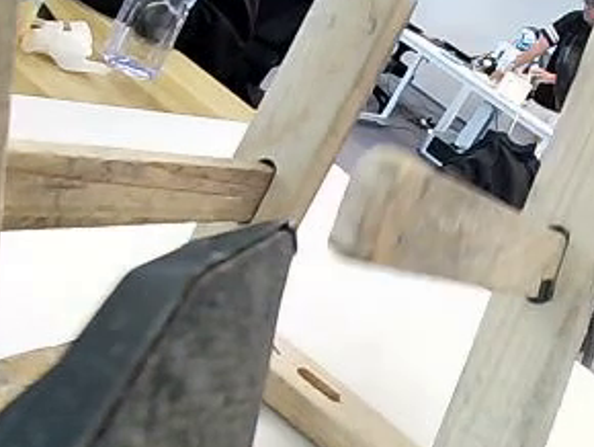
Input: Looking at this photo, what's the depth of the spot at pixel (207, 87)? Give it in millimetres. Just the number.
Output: 792
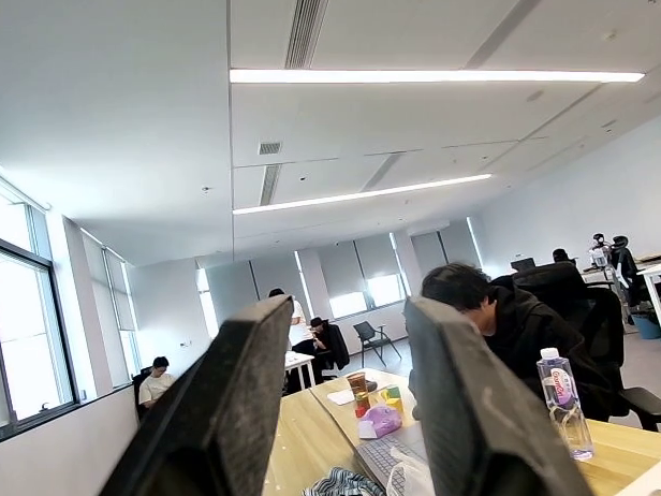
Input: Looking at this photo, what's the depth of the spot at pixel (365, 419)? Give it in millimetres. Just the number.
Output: 935
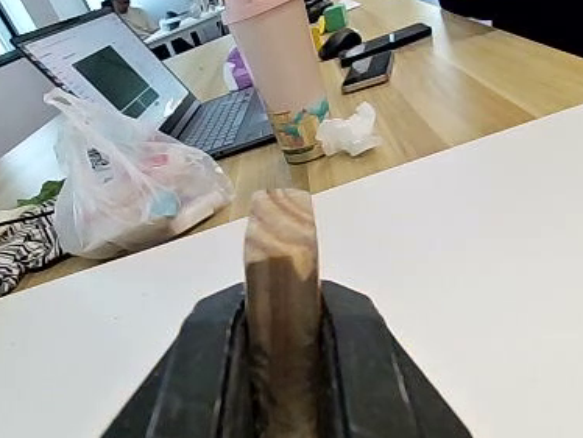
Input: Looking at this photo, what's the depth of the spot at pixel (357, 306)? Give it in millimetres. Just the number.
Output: 81
